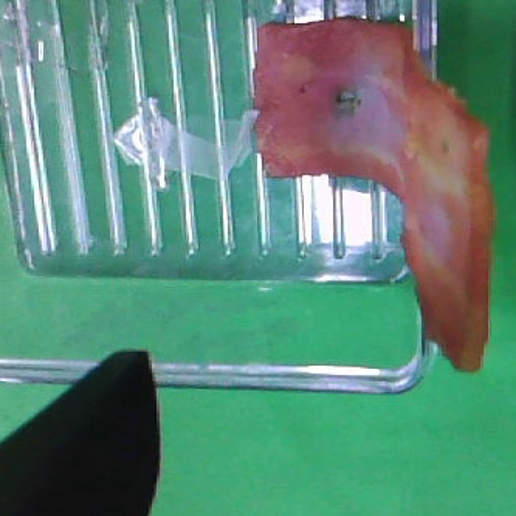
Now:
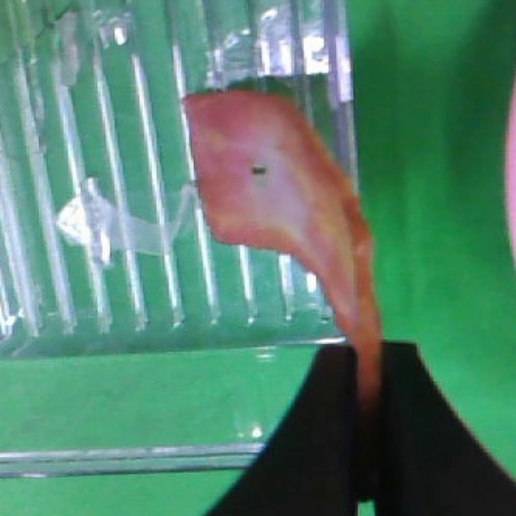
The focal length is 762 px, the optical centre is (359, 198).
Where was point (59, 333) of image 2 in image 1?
[109, 253]
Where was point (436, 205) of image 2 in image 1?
[496, 149]
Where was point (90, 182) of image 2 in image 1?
[151, 101]
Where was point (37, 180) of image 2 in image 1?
[98, 97]
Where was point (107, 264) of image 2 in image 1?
[162, 186]
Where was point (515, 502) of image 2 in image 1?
on the gripper
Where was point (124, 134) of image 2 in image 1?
[187, 56]
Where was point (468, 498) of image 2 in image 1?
on the gripper
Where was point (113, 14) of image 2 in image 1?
out of view
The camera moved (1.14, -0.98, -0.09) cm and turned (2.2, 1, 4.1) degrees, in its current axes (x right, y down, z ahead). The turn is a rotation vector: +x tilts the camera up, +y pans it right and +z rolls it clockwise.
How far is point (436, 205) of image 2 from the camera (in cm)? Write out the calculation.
Match in image 1: (496, 149)
Lens distortion: small
Corrected for the turn = (496, 149) rotated by (-2.2, -1, -4.1) degrees = (479, 169)
Shift in x = 479 - 436 = 43 px
Pixels from centre = 479 - 359 = 120 px
Depth = (focal length × move right - pixels from centre × move ahead) / shift = (762 × 1.14 - 120 × (-0.09)) / 43 = (868.68 - (-10.8)) / 43 = 879.48 / 43 = 20.5 cm
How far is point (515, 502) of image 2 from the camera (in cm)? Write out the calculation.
Match in image 1: it moves with the camera, so can't triangulate
Estimated depth ≈ 7.5 cm
